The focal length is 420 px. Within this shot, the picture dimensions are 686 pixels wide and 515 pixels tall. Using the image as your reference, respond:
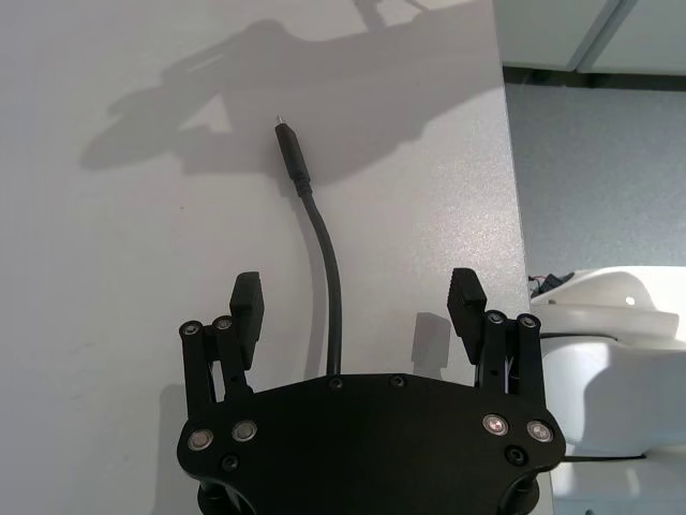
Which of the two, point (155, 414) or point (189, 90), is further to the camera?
point (189, 90)

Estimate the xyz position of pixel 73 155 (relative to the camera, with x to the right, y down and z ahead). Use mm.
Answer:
(-149, -58, 232)

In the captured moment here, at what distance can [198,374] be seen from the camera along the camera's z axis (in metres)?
0.134

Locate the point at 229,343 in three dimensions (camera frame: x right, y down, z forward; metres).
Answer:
(-0.038, 0.029, 0.145)

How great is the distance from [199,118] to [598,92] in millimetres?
1252

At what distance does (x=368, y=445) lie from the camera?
0.330 feet

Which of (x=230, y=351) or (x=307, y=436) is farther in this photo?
(x=230, y=351)

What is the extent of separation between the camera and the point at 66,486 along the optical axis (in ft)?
0.548

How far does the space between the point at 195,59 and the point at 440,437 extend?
26.0 centimetres

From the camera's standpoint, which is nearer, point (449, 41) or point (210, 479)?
point (210, 479)

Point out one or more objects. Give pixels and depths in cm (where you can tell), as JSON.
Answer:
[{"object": "plug", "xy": [288, 156], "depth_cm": 22.3}, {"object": "cable", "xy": [328, 268]}]

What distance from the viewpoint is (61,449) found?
17.3 cm

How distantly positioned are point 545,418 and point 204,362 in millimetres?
103

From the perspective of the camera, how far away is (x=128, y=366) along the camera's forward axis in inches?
7.41

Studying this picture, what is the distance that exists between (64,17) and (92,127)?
0.105m

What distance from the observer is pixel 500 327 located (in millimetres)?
146

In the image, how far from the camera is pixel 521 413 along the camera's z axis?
0.107 m

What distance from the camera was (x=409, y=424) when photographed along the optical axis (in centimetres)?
10.5
